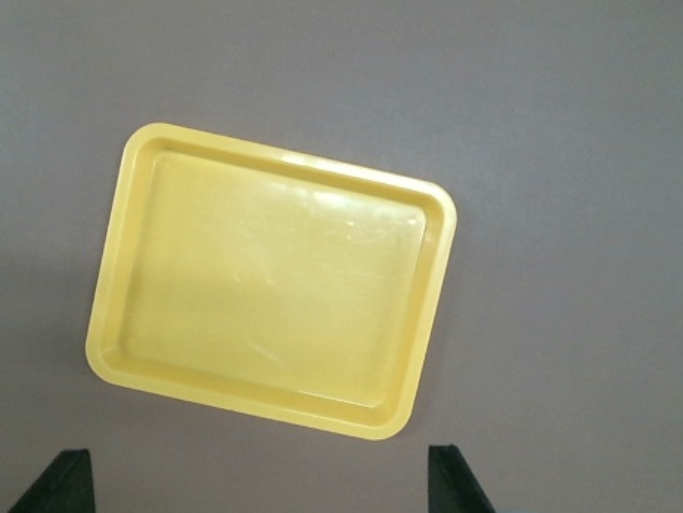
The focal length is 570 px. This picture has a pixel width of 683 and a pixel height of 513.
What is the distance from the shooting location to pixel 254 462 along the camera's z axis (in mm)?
594

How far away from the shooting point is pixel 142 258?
0.57 m

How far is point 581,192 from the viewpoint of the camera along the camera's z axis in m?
0.60

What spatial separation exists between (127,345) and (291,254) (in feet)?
0.64

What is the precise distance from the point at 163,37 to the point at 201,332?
302mm

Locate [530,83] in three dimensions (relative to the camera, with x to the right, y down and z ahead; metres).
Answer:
(0.189, -0.175, 0.586)

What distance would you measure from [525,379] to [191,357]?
347mm

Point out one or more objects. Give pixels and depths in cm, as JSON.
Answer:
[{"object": "yellow tray", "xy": [266, 277], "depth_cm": 58.1}]

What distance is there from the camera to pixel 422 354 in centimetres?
57.2

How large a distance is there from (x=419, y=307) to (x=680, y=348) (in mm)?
280

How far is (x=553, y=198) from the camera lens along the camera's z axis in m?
0.59

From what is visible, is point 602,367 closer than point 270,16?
No

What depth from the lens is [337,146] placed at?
1.893ft

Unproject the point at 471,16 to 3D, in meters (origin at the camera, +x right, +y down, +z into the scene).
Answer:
(0.129, -0.240, 0.577)

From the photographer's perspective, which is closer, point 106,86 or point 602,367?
point 106,86

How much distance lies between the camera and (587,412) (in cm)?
61.3

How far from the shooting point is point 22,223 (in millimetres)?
562
